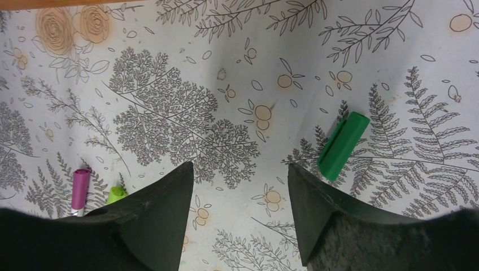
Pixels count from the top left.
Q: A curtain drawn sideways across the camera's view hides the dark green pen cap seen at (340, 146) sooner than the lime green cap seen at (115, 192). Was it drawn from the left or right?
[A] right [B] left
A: [A] right
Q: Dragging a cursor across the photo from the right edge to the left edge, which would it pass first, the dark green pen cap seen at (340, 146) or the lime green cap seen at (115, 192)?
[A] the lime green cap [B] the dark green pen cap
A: [B] the dark green pen cap
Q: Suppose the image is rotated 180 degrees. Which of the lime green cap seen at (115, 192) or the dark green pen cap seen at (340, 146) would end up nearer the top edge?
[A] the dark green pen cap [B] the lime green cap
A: [B] the lime green cap
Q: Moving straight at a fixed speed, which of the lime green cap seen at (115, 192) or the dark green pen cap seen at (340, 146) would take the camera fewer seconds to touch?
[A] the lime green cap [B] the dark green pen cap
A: [B] the dark green pen cap
